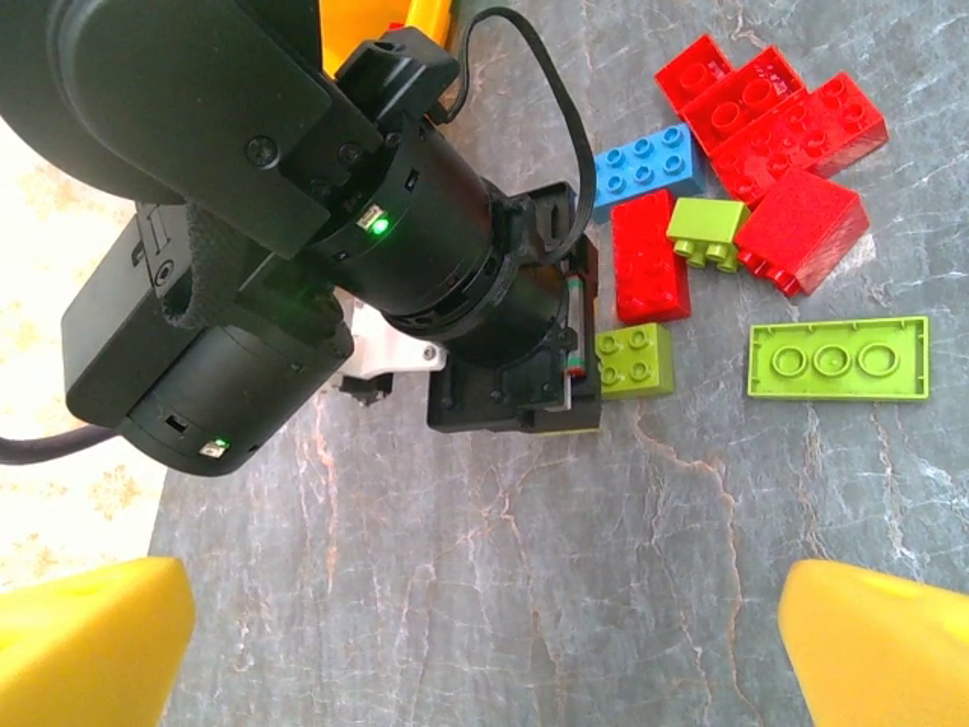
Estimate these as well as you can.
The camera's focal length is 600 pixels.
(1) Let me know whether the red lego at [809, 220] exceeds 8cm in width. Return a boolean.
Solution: False
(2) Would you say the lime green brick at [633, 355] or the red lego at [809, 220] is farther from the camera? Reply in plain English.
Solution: I'd go with the lime green brick.
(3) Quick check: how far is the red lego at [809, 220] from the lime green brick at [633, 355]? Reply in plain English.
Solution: Looks like 9.4cm.
